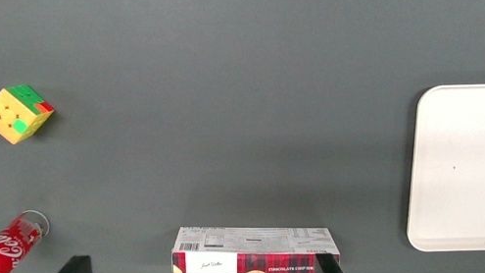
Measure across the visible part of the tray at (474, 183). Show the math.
Real span ≈ 26.5 cm
Edges: (473, 85), (473, 249)
Span in pixels = 249 − 85 = 164 px
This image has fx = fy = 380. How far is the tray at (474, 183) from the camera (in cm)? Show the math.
Depth = focal length × real span ÷ span in pixels = 380 × 26.5 ÷ 164 = 61.4 cm
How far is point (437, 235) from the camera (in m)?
0.605
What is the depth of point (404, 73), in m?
0.550
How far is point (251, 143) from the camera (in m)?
0.576
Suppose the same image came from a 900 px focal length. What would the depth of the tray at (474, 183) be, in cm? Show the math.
Depth = focal length × real span ÷ span in pixels = 900 × 26.5 ÷ 164 = 145.4 cm
